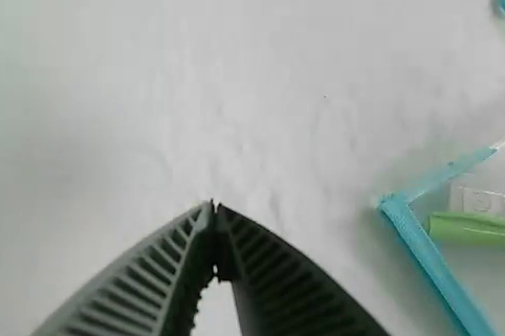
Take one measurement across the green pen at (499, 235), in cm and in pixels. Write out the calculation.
Physical size ≈ 1.4 cm
Edges: (498, 248), (502, 220)
Apparent size = √((502 - 498)² + (248 - 220)²) = 28 px
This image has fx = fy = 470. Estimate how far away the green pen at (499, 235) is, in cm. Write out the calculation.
Distance from the camera = focal length × physical size / apparent size = 470 × 1.4 / 28 = 23.5 cm
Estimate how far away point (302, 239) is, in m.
0.26
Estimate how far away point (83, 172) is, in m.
0.29
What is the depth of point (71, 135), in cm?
29.3
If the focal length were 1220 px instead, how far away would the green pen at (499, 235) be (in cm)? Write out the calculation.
Distance from the camera = focal length × physical size / apparent size = 1220 × 1.4 / 28 = 61.0 cm
